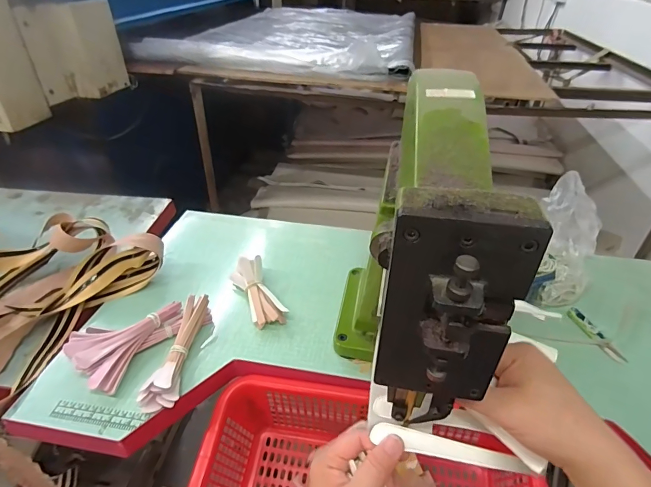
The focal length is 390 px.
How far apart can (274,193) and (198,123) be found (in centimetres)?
53.6

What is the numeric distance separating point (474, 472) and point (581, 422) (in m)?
0.363

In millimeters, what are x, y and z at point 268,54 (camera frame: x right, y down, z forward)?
(-188, -627, 1313)

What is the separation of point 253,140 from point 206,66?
72.3 cm

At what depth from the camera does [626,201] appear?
1463mm

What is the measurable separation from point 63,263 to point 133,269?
17.9cm

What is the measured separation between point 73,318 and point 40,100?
32.27 inches

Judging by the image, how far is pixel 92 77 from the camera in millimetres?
1178

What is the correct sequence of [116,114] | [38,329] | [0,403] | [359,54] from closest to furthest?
[0,403], [38,329], [359,54], [116,114]

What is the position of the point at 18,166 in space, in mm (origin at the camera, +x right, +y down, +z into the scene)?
(-1060, -265, 1370)

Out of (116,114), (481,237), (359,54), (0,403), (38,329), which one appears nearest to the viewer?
(481,237)

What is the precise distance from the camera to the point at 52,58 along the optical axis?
1.100 meters

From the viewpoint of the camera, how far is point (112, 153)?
1.453 metres

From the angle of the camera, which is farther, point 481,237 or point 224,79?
point 224,79

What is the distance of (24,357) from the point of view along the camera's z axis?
0.572 meters

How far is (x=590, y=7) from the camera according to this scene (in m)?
1.979

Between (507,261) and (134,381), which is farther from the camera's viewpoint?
(134,381)

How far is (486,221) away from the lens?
0.197 metres

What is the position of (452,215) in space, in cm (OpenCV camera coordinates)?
(6.5, -1.4, 20.1)

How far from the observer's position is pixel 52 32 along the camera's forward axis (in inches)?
42.36

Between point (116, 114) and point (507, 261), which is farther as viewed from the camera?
point (116, 114)

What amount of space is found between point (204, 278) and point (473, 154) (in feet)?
1.813

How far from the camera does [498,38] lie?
179.7cm
